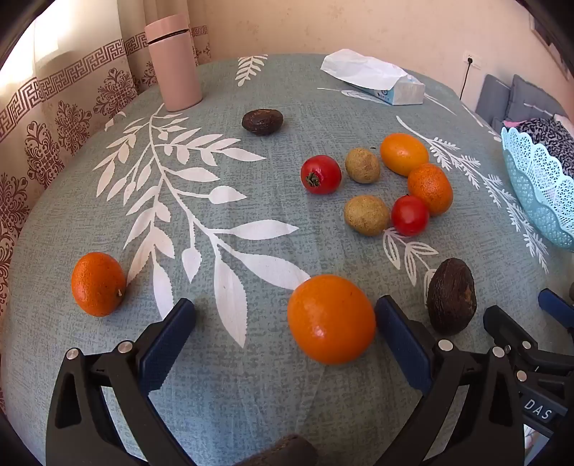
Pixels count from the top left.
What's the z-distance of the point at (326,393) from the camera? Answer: 8.3cm.
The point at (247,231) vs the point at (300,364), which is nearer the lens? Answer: The point at (300,364).
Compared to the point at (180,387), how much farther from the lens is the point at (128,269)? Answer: 4.0cm.
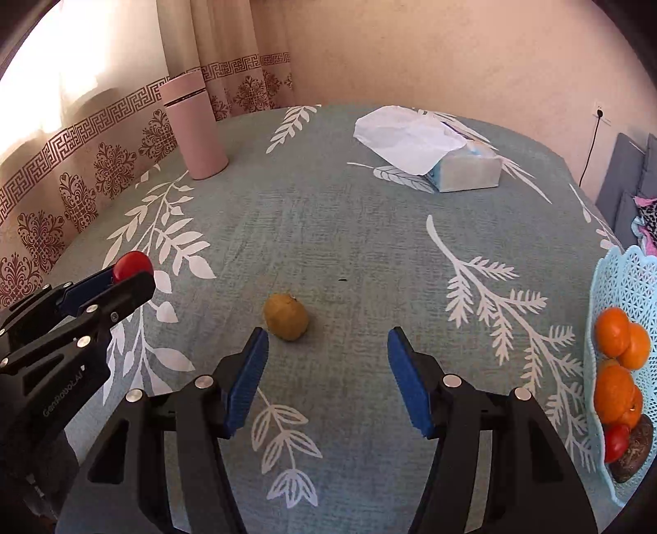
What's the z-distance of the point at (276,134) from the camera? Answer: 37.4cm.
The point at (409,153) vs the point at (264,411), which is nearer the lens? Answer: The point at (264,411).
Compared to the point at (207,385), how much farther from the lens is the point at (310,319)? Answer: 9.3cm.
